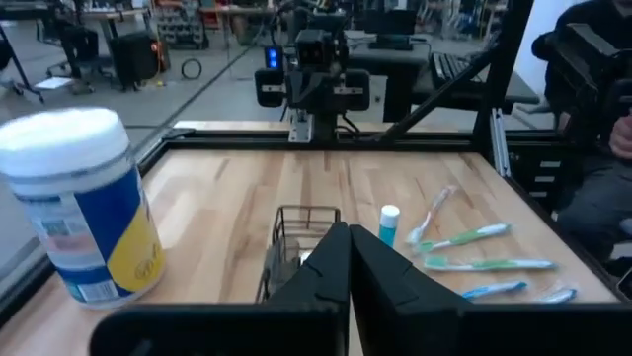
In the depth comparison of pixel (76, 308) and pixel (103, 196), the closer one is pixel (103, 196).
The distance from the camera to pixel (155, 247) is 40 centimeters.
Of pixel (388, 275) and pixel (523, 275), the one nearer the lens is pixel (388, 275).
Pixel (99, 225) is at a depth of 33 centimeters.
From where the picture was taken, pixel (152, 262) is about 40 centimeters away.
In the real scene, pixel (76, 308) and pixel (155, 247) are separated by 11 centimeters, point to point.
